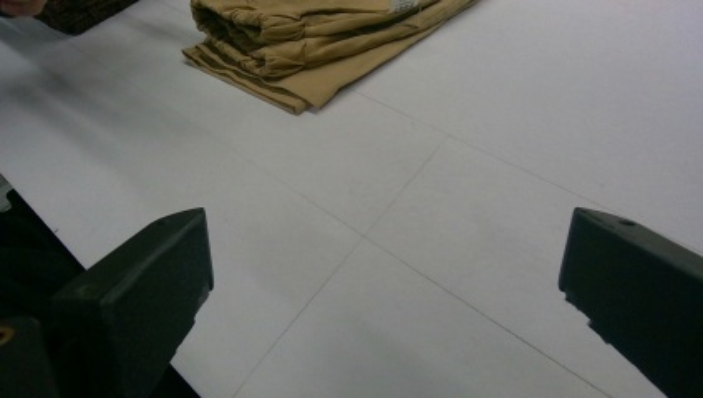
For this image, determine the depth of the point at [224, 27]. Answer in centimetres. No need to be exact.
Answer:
29
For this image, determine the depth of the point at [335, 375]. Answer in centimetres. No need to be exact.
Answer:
16
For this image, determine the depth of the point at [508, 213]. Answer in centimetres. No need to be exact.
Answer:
21
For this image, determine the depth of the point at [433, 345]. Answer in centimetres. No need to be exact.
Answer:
17
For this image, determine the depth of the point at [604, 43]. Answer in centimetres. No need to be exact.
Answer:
28
